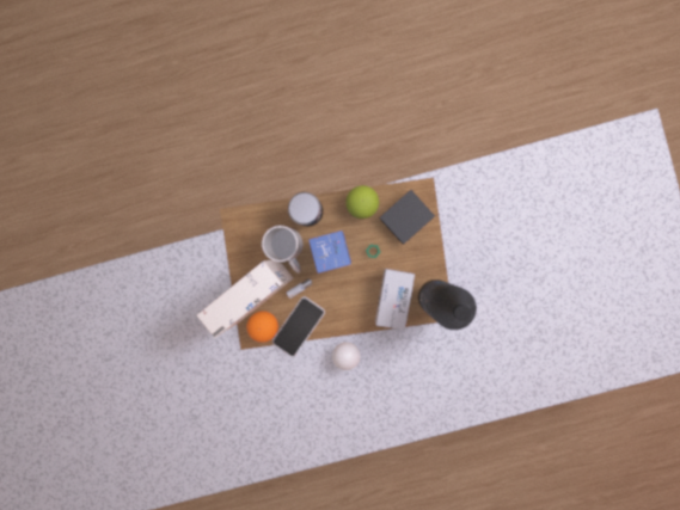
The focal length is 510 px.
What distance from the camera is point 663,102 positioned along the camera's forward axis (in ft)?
6.44

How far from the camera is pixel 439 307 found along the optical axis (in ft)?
3.29

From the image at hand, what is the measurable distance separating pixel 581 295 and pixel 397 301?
17.97 inches

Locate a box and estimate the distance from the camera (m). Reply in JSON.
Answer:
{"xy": [244, 296], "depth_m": 1.058}

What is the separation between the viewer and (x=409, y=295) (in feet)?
3.87

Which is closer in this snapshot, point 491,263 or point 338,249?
point 338,249

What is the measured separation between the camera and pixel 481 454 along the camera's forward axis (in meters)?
2.00

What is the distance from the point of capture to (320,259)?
1.07 m

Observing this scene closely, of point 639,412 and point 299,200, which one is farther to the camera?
point 639,412

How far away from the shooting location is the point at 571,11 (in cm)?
196.8

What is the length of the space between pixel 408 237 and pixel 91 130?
1.47 meters

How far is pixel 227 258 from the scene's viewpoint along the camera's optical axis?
1.26 metres

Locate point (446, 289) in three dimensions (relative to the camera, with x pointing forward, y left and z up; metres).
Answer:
(1.015, -0.210, -0.068)

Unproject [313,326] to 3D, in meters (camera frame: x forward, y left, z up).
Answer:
(1.253, 0.064, -0.175)

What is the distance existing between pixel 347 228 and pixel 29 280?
4.886 ft

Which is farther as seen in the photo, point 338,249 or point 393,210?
point 393,210

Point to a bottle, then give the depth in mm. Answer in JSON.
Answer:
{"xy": [447, 303], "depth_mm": 983}

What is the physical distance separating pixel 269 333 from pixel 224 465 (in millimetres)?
367

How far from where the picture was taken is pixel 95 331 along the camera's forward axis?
4.196ft
